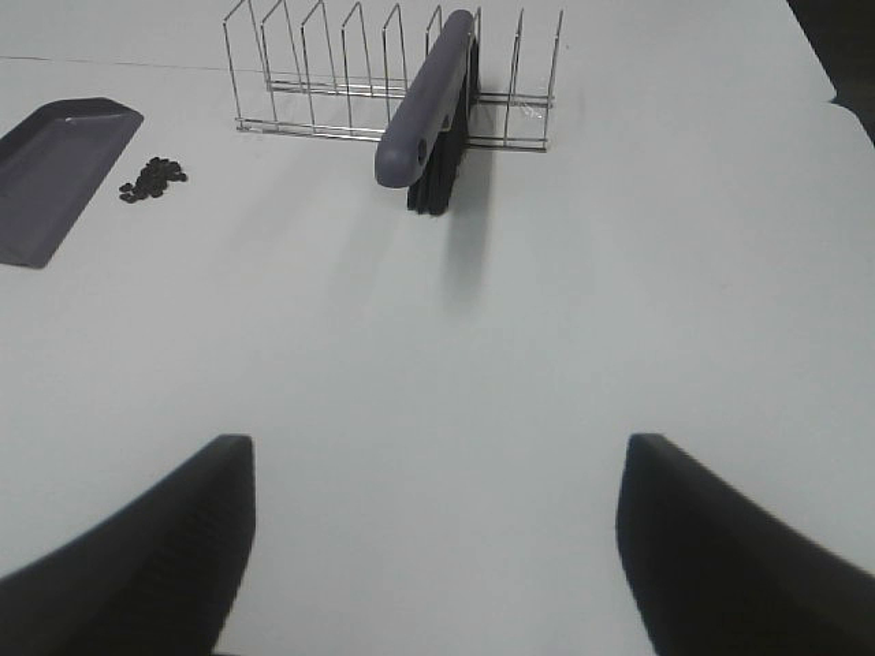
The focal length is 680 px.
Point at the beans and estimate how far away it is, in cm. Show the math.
Pixel: (155, 179)
Endpoints: (121, 199), (178, 164)
Size in pixels = √((178 − 121)² + (199 − 164)²) = 67 px
Physical size ≈ 6.0 cm
Depth = focal length × physical size / size in pixels = 680 × 6.0 / 67 = 60.9 cm
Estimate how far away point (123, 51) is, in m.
0.777
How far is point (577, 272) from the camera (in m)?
0.519
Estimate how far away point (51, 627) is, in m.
0.063
